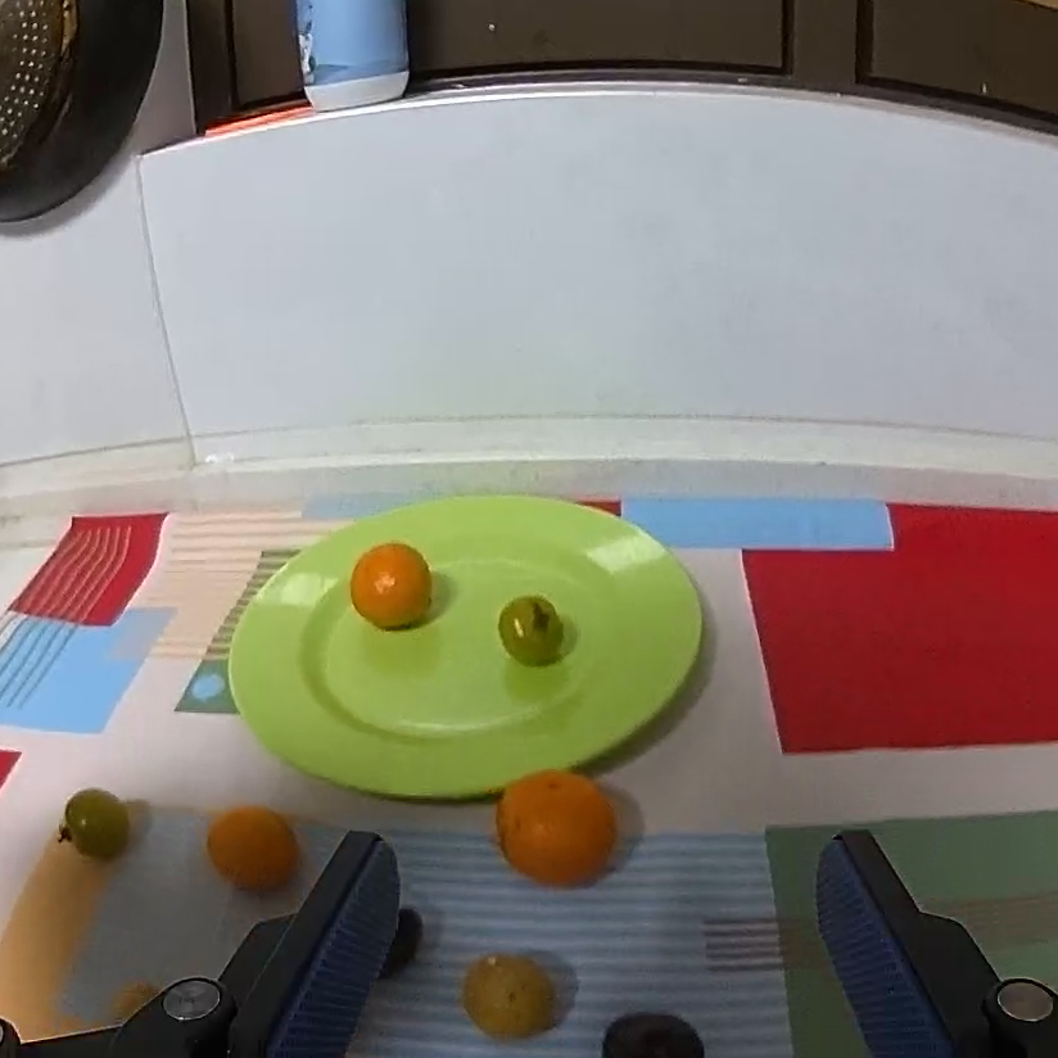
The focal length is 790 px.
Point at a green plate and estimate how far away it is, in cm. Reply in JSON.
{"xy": [428, 710], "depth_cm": 33.2}
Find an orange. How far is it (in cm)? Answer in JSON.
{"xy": [556, 826], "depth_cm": 25.0}
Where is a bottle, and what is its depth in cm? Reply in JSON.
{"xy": [364, 32], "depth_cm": 31.1}
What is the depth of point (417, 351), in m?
0.416
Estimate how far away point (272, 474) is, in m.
0.445
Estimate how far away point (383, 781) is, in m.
0.282
